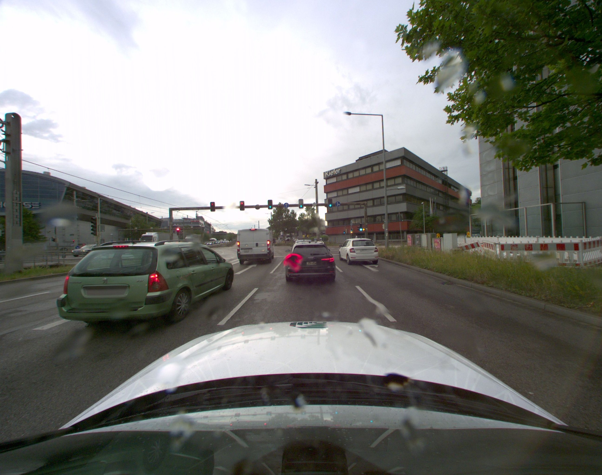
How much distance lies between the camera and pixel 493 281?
251 inches

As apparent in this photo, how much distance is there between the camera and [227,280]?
6.97 m

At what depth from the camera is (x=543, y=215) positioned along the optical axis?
709 inches

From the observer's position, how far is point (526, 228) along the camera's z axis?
667 inches

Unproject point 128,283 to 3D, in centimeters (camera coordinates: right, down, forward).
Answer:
(-280, 74, 356)

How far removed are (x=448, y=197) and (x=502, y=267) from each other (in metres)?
71.9

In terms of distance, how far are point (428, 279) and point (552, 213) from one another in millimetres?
14696

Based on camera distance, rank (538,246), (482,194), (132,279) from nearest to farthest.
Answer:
(132,279) < (538,246) < (482,194)

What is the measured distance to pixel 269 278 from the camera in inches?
335

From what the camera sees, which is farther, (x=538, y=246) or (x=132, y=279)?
(x=538, y=246)

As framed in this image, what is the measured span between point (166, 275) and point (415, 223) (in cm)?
4845

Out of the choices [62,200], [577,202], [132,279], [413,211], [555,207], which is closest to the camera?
[132,279]

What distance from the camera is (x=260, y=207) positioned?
83.0 ft

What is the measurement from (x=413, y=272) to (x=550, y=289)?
436 centimetres

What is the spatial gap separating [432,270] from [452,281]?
1480mm

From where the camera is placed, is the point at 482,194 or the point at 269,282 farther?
the point at 482,194

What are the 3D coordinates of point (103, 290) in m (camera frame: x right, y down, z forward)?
(-3.17, 0.85, 3.55)

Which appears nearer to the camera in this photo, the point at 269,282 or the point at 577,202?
the point at 269,282

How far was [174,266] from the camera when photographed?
153 inches

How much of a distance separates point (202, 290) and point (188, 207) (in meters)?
23.1

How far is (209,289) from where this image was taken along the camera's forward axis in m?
5.65

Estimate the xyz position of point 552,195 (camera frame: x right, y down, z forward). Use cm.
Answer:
(1972, -322, 1797)

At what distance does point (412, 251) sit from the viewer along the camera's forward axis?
13.1 meters
